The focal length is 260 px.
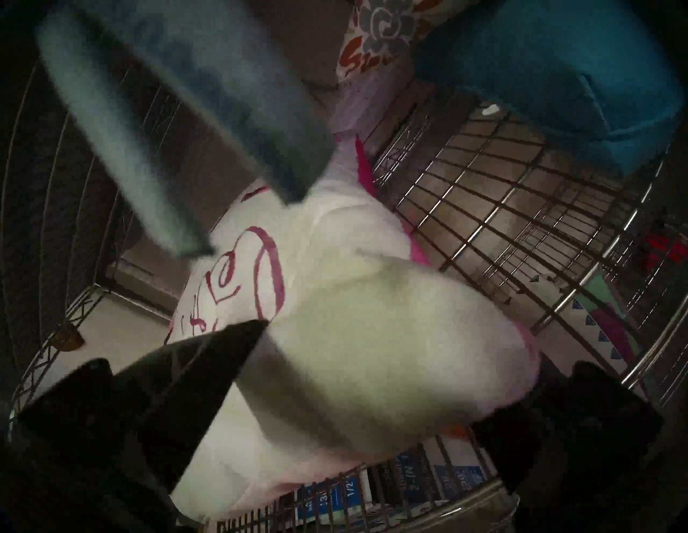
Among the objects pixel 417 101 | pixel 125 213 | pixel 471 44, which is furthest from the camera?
pixel 417 101

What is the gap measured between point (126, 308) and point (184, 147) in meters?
0.443

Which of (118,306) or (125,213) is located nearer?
(125,213)

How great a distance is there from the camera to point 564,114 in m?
0.106

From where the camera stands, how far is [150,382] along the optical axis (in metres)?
0.063

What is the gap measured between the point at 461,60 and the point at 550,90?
0.142 m

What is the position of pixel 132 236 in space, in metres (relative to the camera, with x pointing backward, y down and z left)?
(-0.556, -0.053, 0.488)

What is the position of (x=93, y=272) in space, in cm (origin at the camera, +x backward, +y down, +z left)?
(-42.5, 2.4, 47.0)

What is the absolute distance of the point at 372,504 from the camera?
8.12 inches

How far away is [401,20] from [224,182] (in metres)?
0.501

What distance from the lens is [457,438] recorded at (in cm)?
36.1

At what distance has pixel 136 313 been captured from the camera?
0.623 metres

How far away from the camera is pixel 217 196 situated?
583mm

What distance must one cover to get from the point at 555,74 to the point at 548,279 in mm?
461

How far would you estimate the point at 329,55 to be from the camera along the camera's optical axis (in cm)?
47.6

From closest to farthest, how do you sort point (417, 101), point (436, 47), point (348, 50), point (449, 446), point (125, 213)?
1. point (348, 50)
2. point (436, 47)
3. point (449, 446)
4. point (125, 213)
5. point (417, 101)

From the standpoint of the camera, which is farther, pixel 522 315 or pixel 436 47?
pixel 522 315

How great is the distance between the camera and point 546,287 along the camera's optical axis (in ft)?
1.399

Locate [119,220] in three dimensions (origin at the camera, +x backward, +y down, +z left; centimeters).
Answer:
(-42.9, -7.1, 40.8)

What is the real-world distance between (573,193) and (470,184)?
25.9 cm

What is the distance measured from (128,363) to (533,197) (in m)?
1.227

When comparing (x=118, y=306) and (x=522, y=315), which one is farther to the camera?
(x=118, y=306)

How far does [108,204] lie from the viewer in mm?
367
